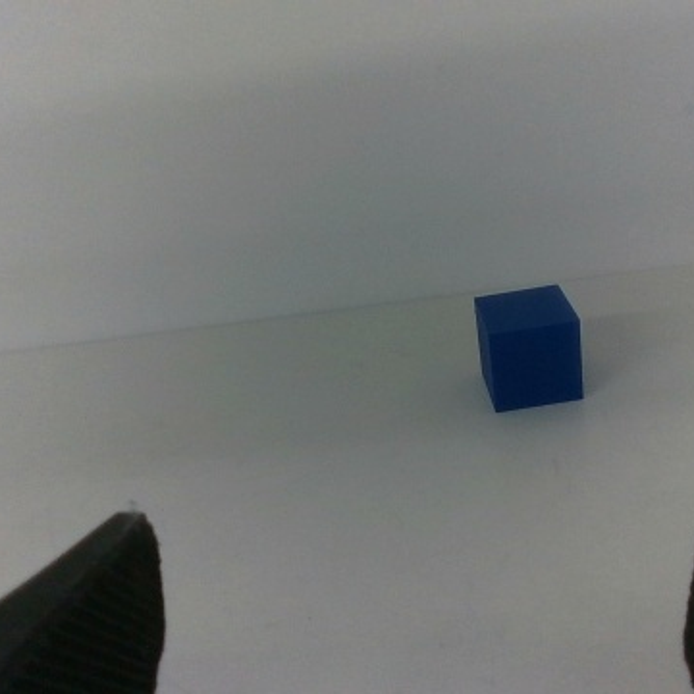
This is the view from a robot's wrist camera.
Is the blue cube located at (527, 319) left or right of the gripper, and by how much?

right: 71 mm

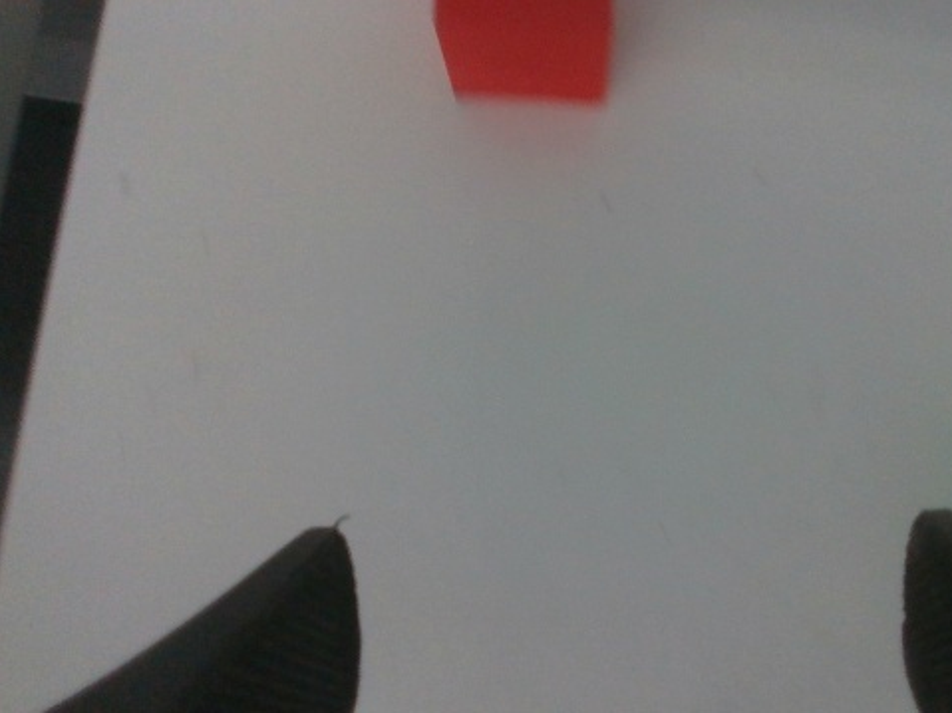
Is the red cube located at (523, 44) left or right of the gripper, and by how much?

left: 27 mm

